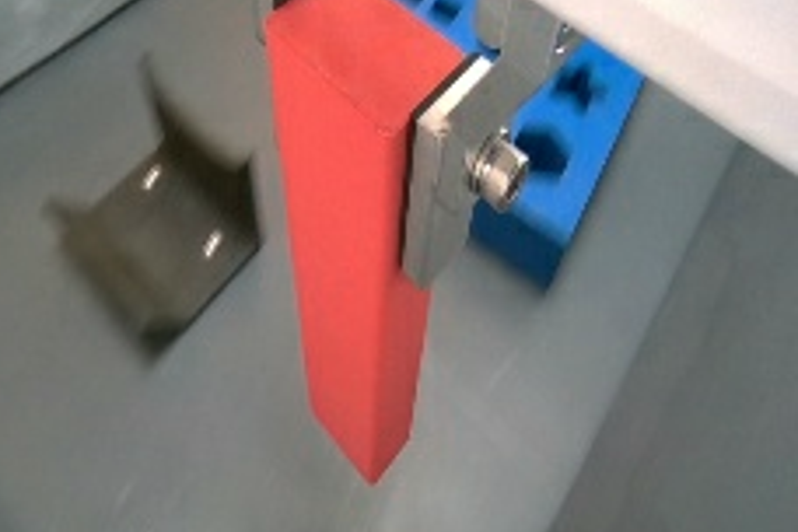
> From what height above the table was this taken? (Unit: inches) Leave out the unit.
13
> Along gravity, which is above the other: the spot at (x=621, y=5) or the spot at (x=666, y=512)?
spot at (x=621, y=5)
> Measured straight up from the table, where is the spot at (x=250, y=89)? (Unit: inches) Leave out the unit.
0
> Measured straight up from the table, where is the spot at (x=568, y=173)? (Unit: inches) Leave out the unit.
2
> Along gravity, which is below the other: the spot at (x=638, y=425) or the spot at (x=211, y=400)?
spot at (x=211, y=400)
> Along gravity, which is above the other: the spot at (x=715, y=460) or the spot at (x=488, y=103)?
spot at (x=488, y=103)
